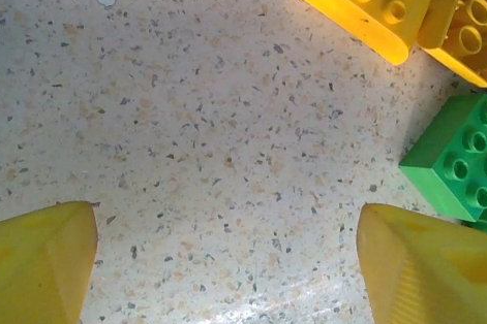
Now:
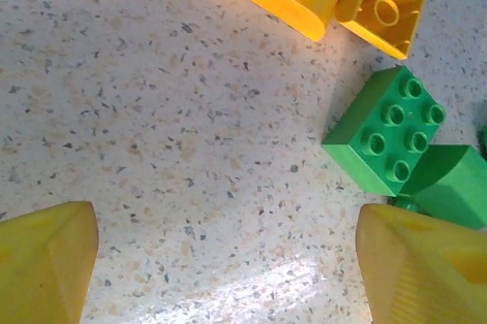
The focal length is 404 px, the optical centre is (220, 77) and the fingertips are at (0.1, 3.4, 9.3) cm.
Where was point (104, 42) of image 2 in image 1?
[204, 60]
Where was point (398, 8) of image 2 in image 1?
[481, 37]
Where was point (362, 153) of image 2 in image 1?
[445, 177]
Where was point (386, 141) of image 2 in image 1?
[468, 167]
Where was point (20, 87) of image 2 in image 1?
[129, 99]
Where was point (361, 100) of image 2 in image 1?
[438, 124]
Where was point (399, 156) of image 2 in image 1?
[480, 182]
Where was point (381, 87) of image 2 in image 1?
[460, 113]
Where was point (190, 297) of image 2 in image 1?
[276, 307]
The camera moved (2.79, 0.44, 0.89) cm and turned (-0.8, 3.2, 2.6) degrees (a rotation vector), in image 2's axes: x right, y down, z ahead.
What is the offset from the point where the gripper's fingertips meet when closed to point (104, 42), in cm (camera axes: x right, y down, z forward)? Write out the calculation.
In image 1: (204, 60)
Lens distortion: small
Without the rotation = (204, 60) rotated by (0.8, -3.2, -2.6) degrees = (180, 56)
Parallax in x = 180 − 104 = 76 px
Pixels from centre = 180 − 220 = -40 px
Depth = (focal length × move right − pixels from centre × move ahead) / parallax = (404 × 2.79 − (-40) × 0.89) / 76 = (1127.16 − (-35.6)) / 76 = 1162.76 / 76 = 15.3 cm
Right of the camera = (x − centre x) × depth / focal length = (104 − 220) × 15.3 / 404 = -4.4 cm
Down from the camera = (y − centre y) × depth / focal length = (42 − 77) × 15.3 / 404 = -1.3 cm
Offset = (right, down, depth) − fingertips = (-4.4, -1.3, 15.3) − (0.1, 3.4, 9.3) = (-4.5, -4.7, 6.0) cm
Is that point where the fingertips would close? no
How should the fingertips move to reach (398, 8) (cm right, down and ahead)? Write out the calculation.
In image 1: (481, 37)
Lens distortion: small
Without the rotation = (481, 37) rotated by (0.8, -3.2, -2.6) degrees = (448, 22)
Parallax in x = 448 − 398 = 50 px
Pixels from centre = 448 − 220 = 228 px
Depth = (focal length × move right − pixels from centre × move ahead) / parallax = (404 × 2.79 − 228 × 0.89) / 50 = (1127.16 − 202.92) / 50 = 924.24 / 50 = 18.5 cm
Right of the camera = (x − centre x) × depth / focal length = (398 − 220) × 18.5 / 404 = 8.2 cm
Down from the camera = (y − centre y) × depth / focal length = (8 − 77) × 18.5 / 404 = -3.2 cm
Offset = (right, down, depth) − fingertips = (8.2, -3.2, 18.5) − (0.1, 3.4, 9.3) = (8.1, -6.6, 9.2) cm
Is that point where the fingertips would close? no
